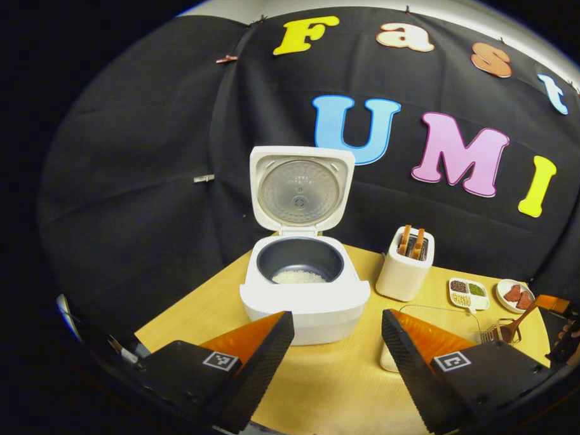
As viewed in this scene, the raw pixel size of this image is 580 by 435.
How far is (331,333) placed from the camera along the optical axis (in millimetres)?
309

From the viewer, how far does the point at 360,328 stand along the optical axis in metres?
0.390

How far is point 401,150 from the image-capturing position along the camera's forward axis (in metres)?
0.588

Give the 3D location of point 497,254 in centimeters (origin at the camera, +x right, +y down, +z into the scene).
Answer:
(78.2, 16.6, 46.1)

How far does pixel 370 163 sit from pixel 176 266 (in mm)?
989

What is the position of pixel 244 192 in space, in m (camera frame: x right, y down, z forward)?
(-0.211, -0.131, 0.918)

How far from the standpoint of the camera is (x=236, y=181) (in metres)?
0.911

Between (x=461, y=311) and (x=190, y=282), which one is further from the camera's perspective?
(x=190, y=282)

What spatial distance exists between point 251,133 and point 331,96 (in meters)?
0.372

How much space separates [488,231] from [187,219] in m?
1.264

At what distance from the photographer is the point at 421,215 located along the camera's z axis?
24.12 inches

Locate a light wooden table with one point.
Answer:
(334, 383)

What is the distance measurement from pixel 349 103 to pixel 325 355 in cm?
86.2

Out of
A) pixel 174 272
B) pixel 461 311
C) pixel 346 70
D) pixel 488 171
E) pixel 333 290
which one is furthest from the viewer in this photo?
pixel 174 272

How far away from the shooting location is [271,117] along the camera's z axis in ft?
2.447

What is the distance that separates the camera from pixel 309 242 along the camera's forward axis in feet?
1.659

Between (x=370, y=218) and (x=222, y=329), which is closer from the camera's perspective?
(x=222, y=329)

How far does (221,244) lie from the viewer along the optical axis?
1012mm
